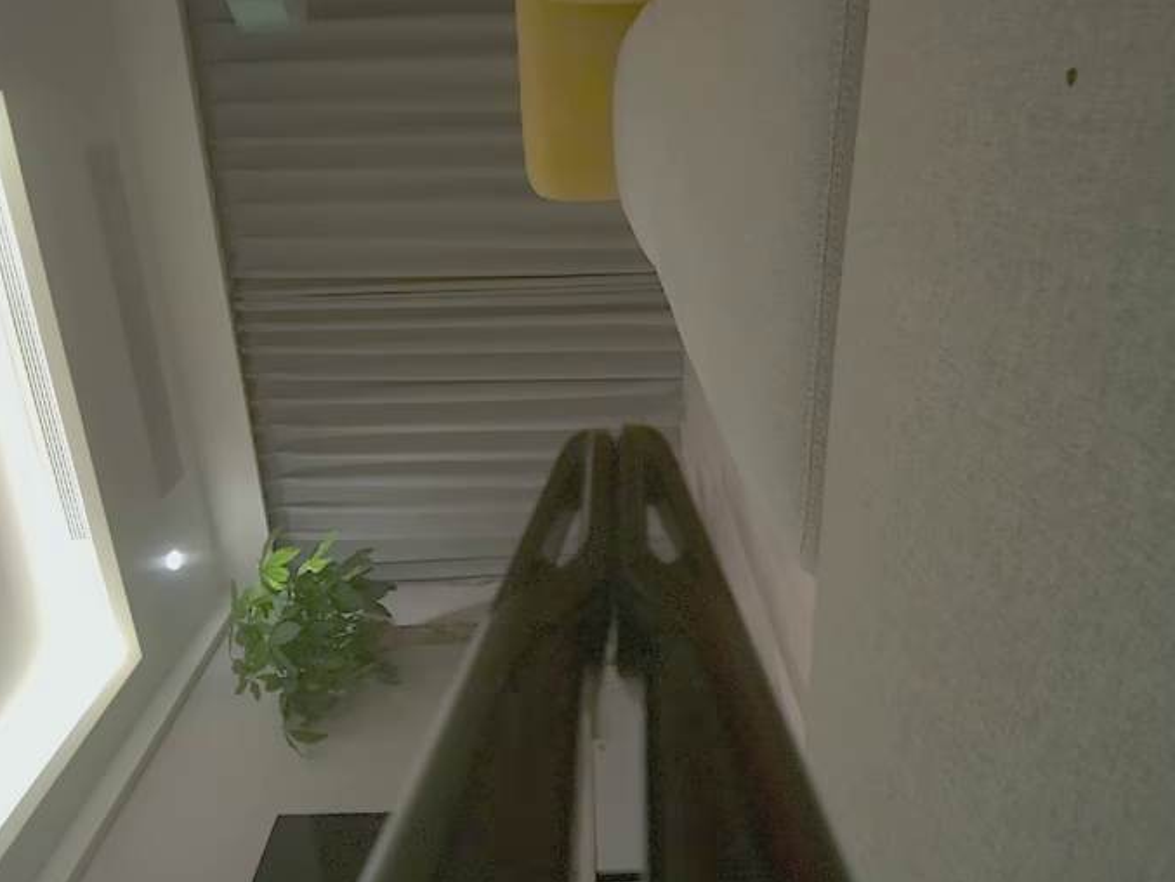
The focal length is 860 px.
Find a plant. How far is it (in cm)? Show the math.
Location: (308, 624)
Edges: (237, 684), (375, 578)
Size in the image = √((375 − 237)² + (684 − 578)²) = 174 px
Physical size ≈ 72.3 cm
Distance from the camera = focal length × physical size / size in the image = 860 × 72.3 / 174 = 357.3 cm
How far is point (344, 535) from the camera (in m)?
4.260
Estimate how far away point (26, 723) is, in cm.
301.4
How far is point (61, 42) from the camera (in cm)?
304.6
